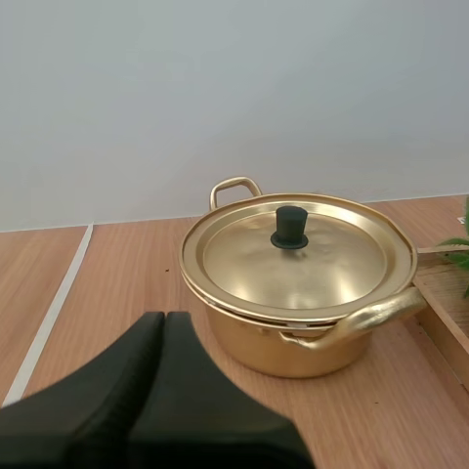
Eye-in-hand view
The estimated width of the black knob at column 288, row 228 is 0.020 meters.
The gold pot at column 298, row 283 and the black knob at column 288, row 228 are 0.044 meters apart.
The camera sees the gold pot at column 298, row 283 at a depth of 0.243 meters.
In the real world, the longest dimension of the black knob at column 288, row 228 is about 0.032 meters.
